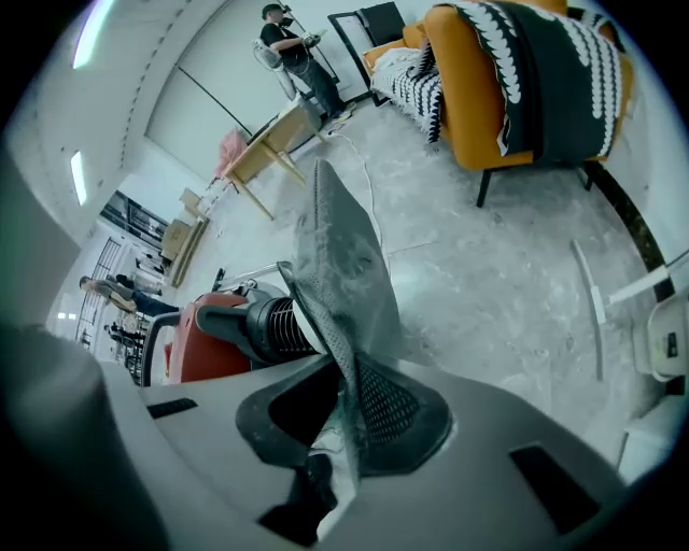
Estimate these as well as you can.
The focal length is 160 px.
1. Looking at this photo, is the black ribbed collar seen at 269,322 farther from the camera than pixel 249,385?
yes
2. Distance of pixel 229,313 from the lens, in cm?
12.0
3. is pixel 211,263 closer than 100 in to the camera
yes
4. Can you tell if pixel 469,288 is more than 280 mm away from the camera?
yes
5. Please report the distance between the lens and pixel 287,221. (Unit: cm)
99.2
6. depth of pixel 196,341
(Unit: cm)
10.7
